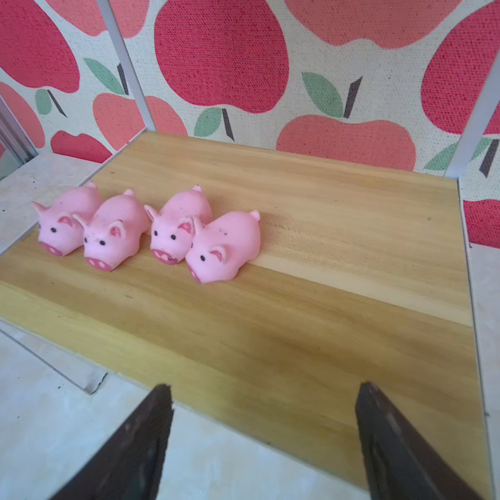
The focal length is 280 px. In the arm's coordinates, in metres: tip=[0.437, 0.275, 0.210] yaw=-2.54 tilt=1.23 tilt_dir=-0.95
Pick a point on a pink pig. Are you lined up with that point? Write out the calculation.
Pink pig: pixel (172, 226)
Spot straight below the gripper: (266, 424)
Offset right in the image ≈ -0.051 m
Offset up in the image ≈ 0.090 m
Image right, in the arm's axes = (cos(yaw), sin(yaw)) = (cos(-2.54), sin(-2.54)) = (-0.824, -0.566)
Image up, in the arm's axes = (-sin(yaw), cos(yaw)) = (0.566, -0.824)
Move = offset right · image right + offset up · image up = -0.051 · (-0.824, -0.566) + 0.090 · (0.566, -0.824) = (0.093, -0.045) m
Target = tip + move = (0.437, 0.275) + (0.093, -0.045) = (0.530, 0.230) m
Distance to move = √(0.093² + (-0.045)²) = 0.103 m
Lined up (within 0.02 m)? 0.103 ≥ 0.02, so no
